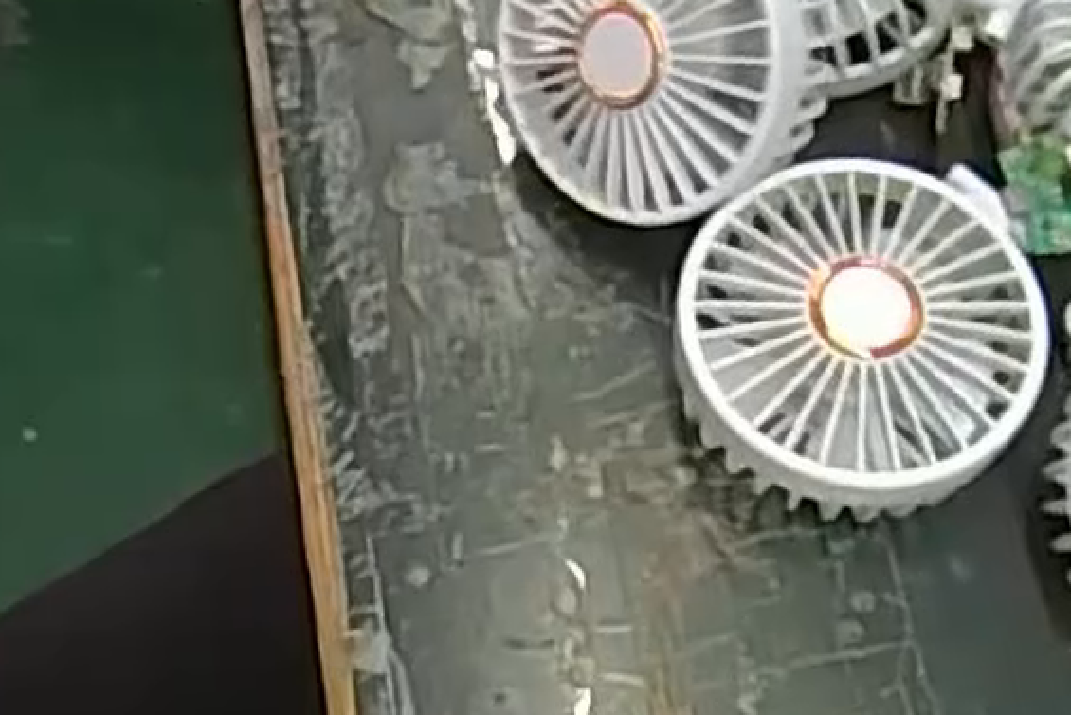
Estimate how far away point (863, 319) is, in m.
0.354
